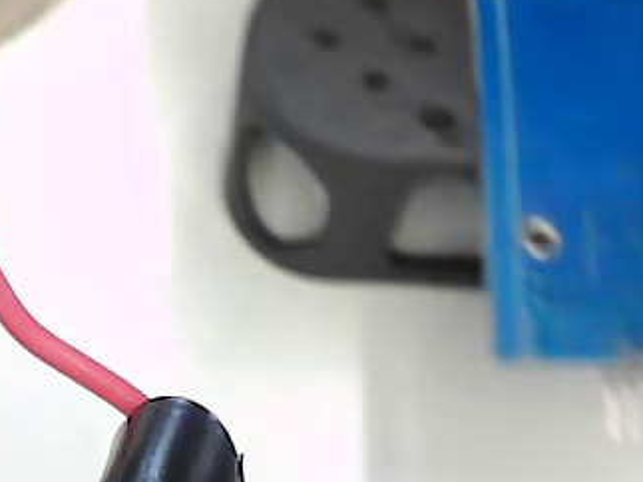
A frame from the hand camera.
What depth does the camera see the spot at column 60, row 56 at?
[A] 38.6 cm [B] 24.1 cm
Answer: [A]
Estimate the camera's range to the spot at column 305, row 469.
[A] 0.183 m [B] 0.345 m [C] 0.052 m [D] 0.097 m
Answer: [B]
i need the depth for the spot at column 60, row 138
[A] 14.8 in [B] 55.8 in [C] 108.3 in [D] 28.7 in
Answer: [A]
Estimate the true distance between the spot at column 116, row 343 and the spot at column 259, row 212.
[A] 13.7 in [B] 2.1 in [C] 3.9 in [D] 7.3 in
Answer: [B]
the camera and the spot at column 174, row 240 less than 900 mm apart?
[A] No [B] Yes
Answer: [B]
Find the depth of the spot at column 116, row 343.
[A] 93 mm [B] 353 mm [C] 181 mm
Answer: [B]
